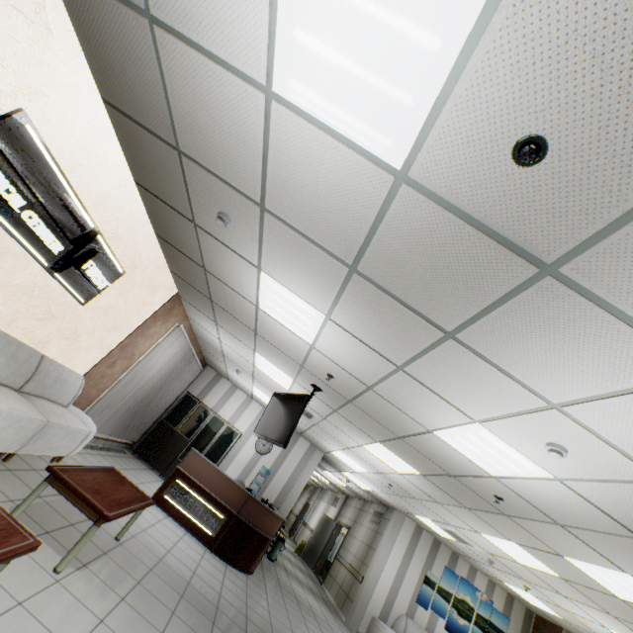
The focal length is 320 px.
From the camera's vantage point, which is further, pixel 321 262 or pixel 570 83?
pixel 321 262

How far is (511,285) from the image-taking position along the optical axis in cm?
201

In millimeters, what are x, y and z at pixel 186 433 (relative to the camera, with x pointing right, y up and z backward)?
(-3917, -3530, -9531)

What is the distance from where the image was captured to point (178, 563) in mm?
4688

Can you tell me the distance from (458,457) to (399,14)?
4.80 metres

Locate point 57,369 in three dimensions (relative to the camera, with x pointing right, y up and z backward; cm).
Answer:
(-376, -77, -460)

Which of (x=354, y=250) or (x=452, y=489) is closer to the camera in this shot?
(x=354, y=250)

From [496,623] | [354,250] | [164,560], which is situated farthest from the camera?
[496,623]

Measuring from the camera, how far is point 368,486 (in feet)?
33.6

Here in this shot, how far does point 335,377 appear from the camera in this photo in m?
4.91

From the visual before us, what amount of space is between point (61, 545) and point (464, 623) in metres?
11.4

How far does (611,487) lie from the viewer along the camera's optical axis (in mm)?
2938

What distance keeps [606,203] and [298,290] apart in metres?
2.67

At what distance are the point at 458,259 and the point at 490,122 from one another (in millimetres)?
833

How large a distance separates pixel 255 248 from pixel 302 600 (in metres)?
8.88

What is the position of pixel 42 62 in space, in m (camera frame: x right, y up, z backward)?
(-2.24, 2.07, -2.58)

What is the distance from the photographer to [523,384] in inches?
104

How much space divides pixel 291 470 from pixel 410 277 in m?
9.43

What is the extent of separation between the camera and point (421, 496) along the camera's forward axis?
284 inches

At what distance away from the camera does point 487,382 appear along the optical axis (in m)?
2.87

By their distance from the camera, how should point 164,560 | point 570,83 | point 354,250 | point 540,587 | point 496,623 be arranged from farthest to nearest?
point 496,623, point 540,587, point 164,560, point 354,250, point 570,83

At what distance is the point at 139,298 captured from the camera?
5.56m

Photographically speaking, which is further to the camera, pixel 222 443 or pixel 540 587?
pixel 222 443
